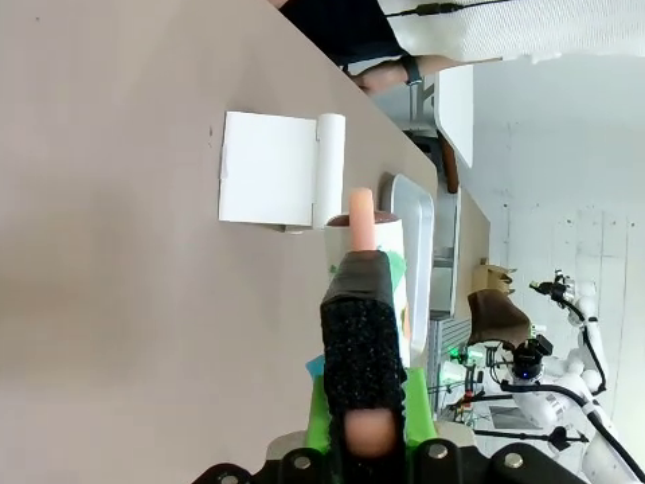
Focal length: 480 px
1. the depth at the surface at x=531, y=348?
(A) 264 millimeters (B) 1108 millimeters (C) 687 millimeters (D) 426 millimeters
B
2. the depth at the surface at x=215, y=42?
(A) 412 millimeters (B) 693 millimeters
A
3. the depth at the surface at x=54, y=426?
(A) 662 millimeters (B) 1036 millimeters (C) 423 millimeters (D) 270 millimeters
D
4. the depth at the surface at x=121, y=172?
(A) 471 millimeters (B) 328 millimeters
B
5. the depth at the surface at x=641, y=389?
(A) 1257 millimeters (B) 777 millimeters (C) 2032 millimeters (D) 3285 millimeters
D
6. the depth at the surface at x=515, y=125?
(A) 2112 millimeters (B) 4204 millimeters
B
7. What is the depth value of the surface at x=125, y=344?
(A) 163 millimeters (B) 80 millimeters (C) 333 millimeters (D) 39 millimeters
C
